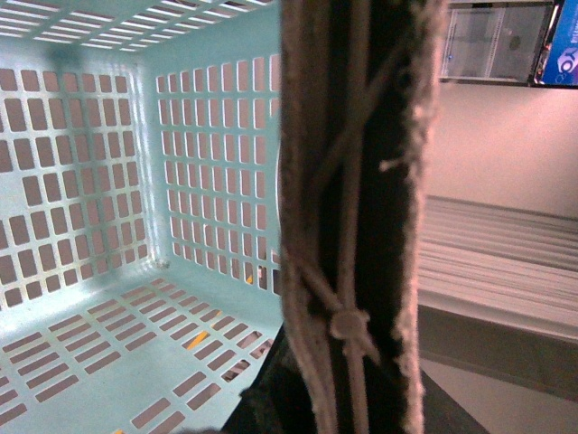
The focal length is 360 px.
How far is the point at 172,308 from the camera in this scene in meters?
0.313

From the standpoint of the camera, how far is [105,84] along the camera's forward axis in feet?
0.929

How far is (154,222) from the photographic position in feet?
1.133

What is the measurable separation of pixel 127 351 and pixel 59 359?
4.6cm

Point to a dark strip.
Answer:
(352, 208)

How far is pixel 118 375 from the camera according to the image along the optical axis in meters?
0.248

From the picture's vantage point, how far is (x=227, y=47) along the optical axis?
0.812 feet

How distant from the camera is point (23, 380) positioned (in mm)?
240

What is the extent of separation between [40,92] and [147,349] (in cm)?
20.0

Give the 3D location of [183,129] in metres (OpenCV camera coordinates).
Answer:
(-0.087, -0.076, 0.300)

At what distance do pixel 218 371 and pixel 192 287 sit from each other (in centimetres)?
9.8

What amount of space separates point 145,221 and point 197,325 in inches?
4.51

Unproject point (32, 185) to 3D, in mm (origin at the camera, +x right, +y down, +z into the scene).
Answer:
(-187, -26, 262)

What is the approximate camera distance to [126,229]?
0.330 metres

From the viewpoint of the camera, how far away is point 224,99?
0.884 ft
